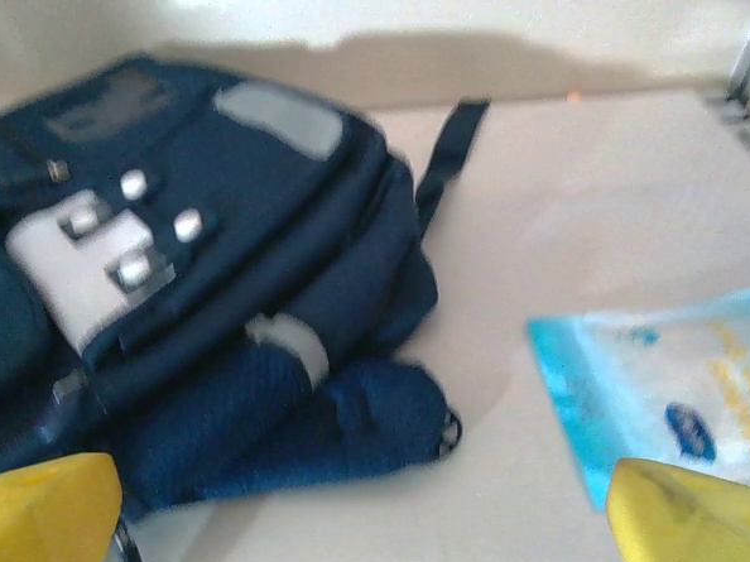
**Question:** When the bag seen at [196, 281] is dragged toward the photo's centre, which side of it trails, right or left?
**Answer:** left

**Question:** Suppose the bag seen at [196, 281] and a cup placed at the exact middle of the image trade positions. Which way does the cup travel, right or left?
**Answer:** left

